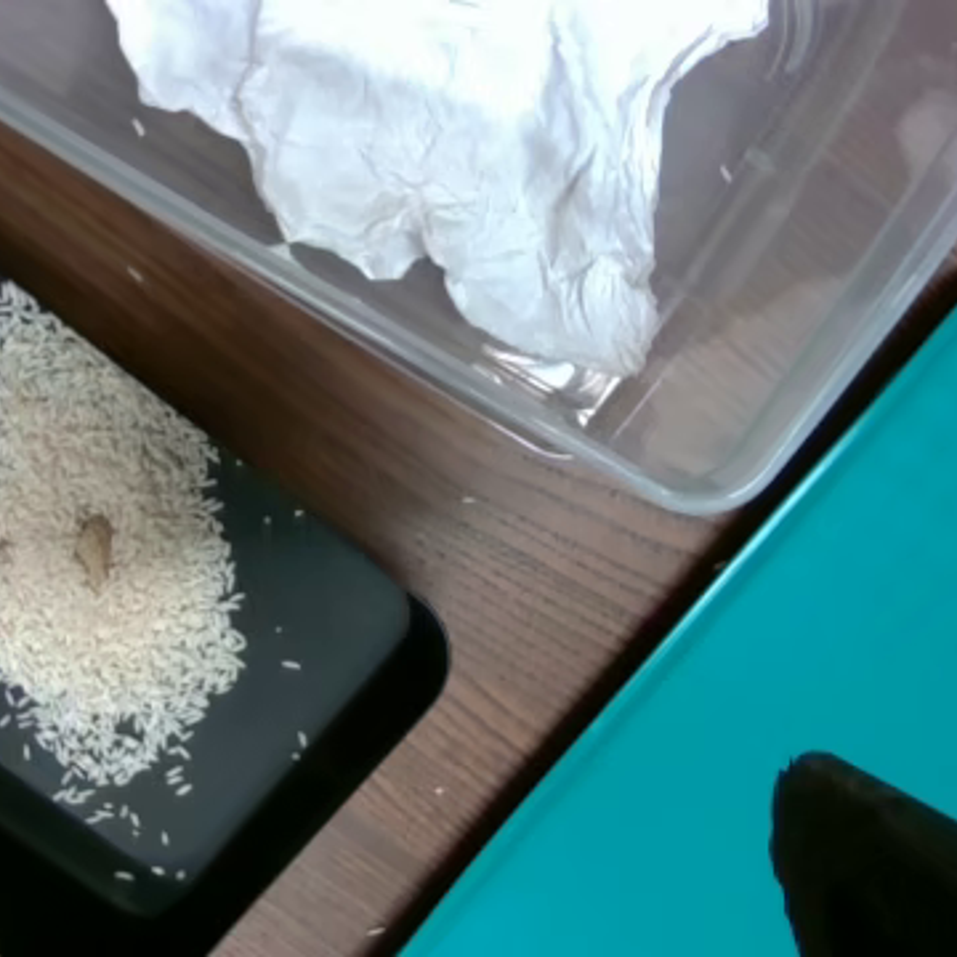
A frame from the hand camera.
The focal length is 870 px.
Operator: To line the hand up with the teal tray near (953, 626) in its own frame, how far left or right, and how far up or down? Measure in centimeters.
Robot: right by 21.0 cm, down by 10.9 cm
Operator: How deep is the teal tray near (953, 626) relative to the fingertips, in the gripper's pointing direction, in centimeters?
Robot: about 18.4 cm
